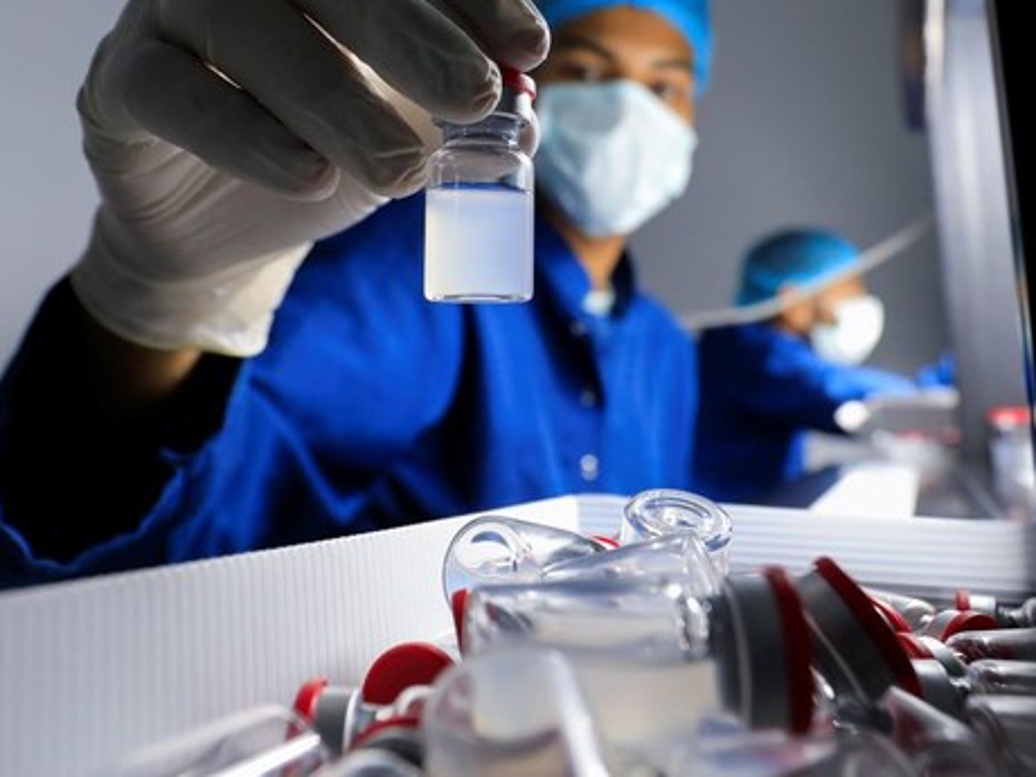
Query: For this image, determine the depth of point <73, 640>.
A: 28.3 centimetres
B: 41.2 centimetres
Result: B
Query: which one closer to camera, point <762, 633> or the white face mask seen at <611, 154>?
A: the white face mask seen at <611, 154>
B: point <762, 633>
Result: B
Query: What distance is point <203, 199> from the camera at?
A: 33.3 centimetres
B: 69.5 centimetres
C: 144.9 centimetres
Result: B
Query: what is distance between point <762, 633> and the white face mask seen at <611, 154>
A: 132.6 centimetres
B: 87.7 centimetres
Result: B
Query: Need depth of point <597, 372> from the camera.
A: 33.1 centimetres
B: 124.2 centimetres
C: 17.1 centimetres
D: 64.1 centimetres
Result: B
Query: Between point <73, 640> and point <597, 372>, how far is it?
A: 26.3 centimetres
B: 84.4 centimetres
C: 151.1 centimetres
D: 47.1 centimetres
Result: B
